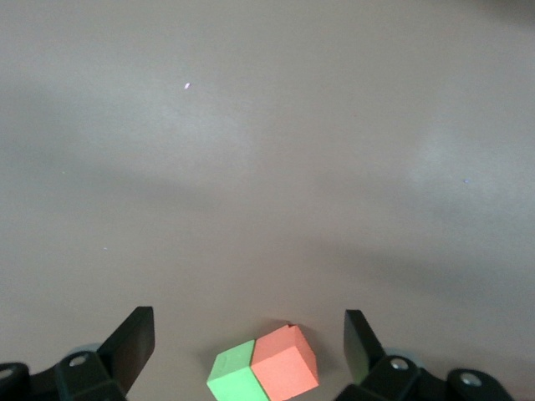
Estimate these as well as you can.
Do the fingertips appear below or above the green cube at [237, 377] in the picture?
Above

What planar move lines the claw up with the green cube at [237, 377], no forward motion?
1.2in to the left; 6.6in down

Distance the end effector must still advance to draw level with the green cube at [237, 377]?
About 8.4in

